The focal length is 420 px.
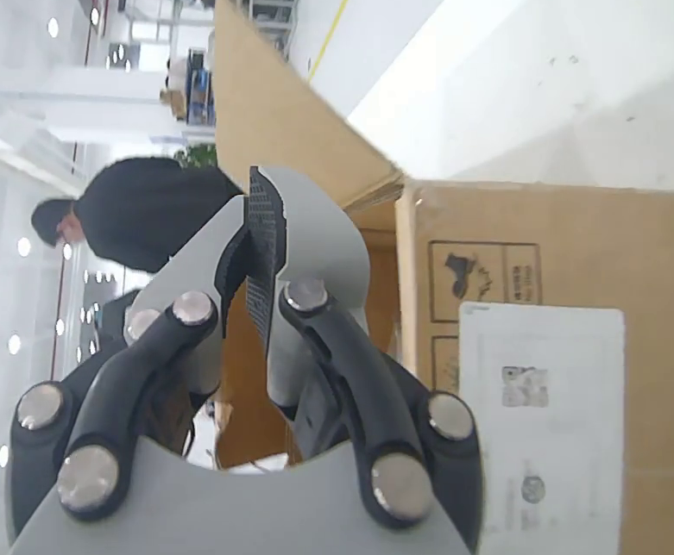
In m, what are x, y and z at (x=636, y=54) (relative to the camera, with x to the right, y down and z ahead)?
(0.173, -0.125, 0.239)

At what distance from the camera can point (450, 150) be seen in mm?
445

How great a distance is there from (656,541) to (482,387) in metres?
0.105

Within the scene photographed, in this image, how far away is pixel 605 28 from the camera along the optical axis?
0.835ft

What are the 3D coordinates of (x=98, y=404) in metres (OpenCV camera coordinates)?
(-0.038, 0.021, 0.064)

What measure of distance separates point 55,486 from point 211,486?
22mm

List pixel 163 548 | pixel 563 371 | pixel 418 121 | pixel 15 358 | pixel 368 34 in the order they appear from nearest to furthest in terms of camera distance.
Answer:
pixel 163 548, pixel 563 371, pixel 418 121, pixel 368 34, pixel 15 358

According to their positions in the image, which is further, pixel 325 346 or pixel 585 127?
pixel 585 127

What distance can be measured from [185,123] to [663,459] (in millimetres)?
6005

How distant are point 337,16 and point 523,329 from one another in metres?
3.511

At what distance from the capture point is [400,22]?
1.936 metres

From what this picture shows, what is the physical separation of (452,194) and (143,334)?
0.456ft

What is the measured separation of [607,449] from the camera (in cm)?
19.4

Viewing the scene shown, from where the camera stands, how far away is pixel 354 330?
0.277ft

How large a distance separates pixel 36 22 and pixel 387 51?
5655 mm

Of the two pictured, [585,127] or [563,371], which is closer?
[563,371]

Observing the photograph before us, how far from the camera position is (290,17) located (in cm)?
478.9

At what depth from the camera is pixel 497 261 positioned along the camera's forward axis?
18.3cm

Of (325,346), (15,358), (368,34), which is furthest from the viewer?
(15,358)

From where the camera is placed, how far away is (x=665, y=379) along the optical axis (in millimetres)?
199

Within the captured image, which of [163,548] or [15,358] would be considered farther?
[15,358]

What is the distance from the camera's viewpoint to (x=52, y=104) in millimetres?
4673

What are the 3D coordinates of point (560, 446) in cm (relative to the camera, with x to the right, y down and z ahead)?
(8.7, 6.6, 19.0)
